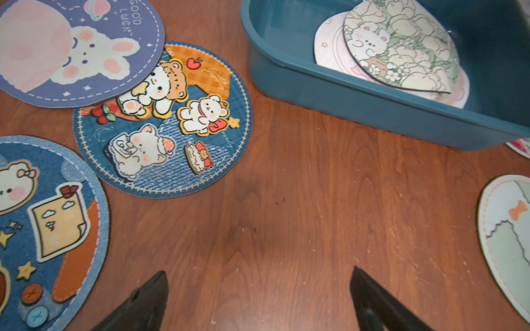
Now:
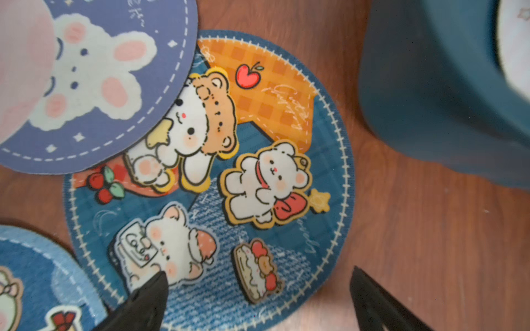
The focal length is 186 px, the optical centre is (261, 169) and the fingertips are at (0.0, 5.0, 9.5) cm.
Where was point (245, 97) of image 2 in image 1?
[192, 73]
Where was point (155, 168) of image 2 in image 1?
[137, 106]
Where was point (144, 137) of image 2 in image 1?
[130, 90]
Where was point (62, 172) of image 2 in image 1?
[74, 106]
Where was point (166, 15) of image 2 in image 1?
[146, 31]
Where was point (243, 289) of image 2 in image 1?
[191, 167]
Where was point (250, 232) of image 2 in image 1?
[195, 138]
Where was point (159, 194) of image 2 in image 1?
[139, 119]
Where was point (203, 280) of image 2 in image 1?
[166, 163]
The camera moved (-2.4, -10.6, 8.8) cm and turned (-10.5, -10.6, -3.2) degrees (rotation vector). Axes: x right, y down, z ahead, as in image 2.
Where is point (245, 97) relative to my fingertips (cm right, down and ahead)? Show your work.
Match in image 1: (192, 73)
Lens distortion: small, but non-square pixels can throw off triangulation
Depth ≈ 12.1 cm
Right of the camera ≈ -1.0 cm
Down from the camera ≈ -4.4 cm
From the fingertips = (right, down, depth) − fingertips = (-1.0, -4.4, 12.1) − (0.0, 5.0, 9.5) = (-1.0, -9.4, 2.6) cm
Is that point where the fingertips would close? no
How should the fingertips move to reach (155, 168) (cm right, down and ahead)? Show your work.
Match in image 1: (137, 106)
Lens distortion: small
Without the rotation = (137, 106) rotated by (10.5, 10.6, 3.2) degrees = (178, 68)
Parallax in y = 68 − 168 = -100 px
Pixels from centre = 68 − 169 = -101 px
Depth = (focal length × move down − pixels from centre × move ahead) ÷ parallax = (186 × (-10.6) − (-101) × 8.8) ÷ (-100) = (-1971.6 − (-888.8)) ÷ (-100) = -1082.8 ÷ (-100) = 10.8 cm
Right of the camera = (x − centre x) × depth ÷ focal length = (155 − 261) × 10.8 ÷ 186 = -6.2 cm
Down from the camera = (y − centre y) × depth ÷ focal length = (168 − 169) × 10.8 ÷ 186 = -0.1 cm
From the fingertips = (right, down, depth) − fingertips = (-6.2, -0.1, 10.8) − (0.0, 5.0, 9.5) = (-6.2, -5.1, 1.3) cm
Is that point where the fingertips would close? no
